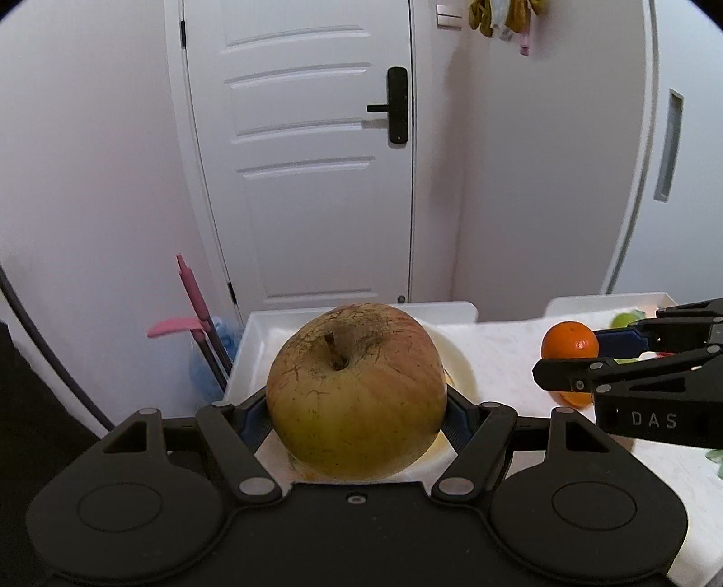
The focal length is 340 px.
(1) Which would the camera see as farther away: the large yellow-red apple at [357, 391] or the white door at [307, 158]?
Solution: The white door
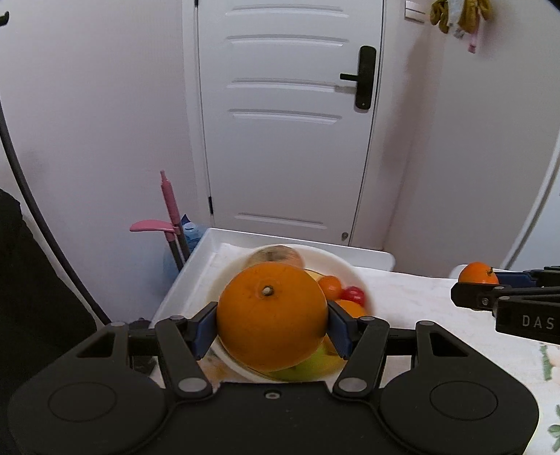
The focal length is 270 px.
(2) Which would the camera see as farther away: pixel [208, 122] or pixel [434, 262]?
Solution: Pixel [208, 122]
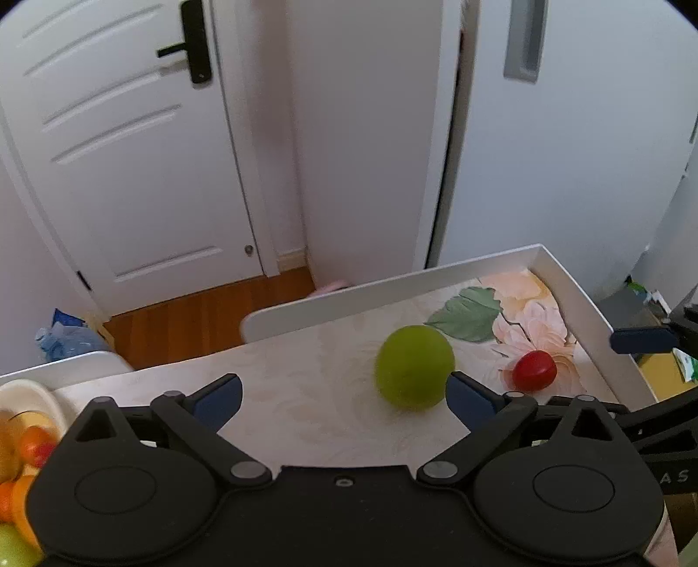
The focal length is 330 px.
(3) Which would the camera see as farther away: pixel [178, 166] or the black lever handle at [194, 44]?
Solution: Pixel [178, 166]
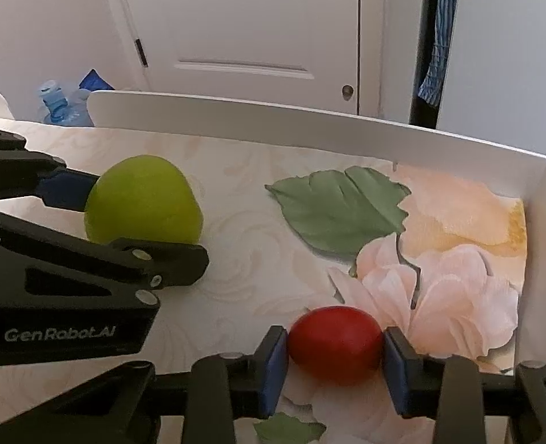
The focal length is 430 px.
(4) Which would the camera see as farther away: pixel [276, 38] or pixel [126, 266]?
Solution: Pixel [276, 38]
